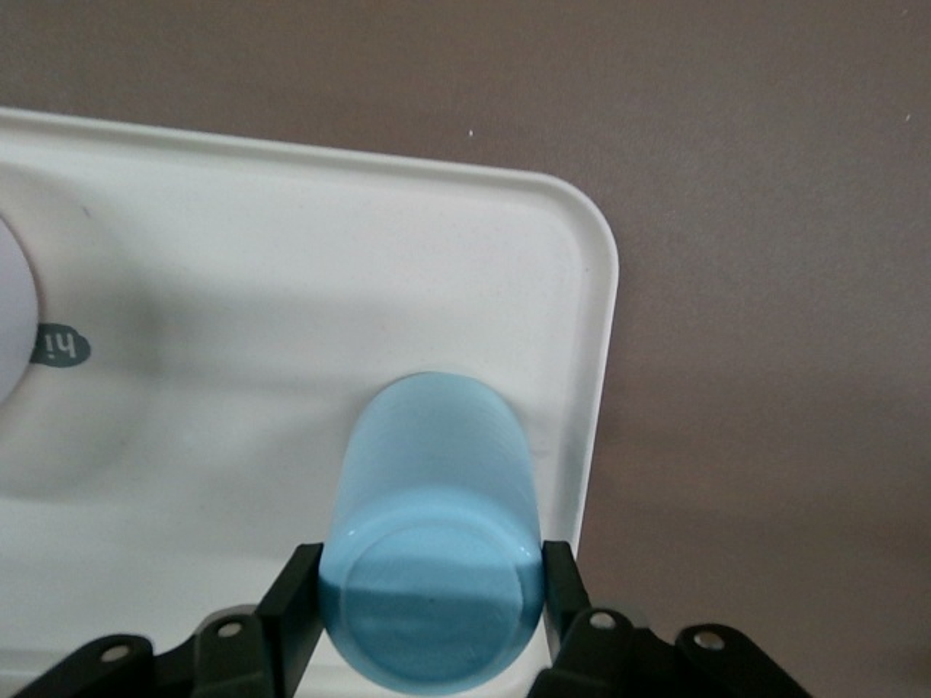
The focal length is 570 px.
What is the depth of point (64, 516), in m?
0.212
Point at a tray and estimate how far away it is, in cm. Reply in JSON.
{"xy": [240, 287], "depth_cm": 20.2}
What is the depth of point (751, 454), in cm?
22.7
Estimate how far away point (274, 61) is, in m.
0.192
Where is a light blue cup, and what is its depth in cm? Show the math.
Location: (431, 566)
Edges: (330, 533), (538, 533)
Span in the image = 538 - 330 = 208 px
True span ≈ 5.2 cm
Depth = focal length × true span / span in the image = 570 × 5.2 / 208 = 14.2 cm
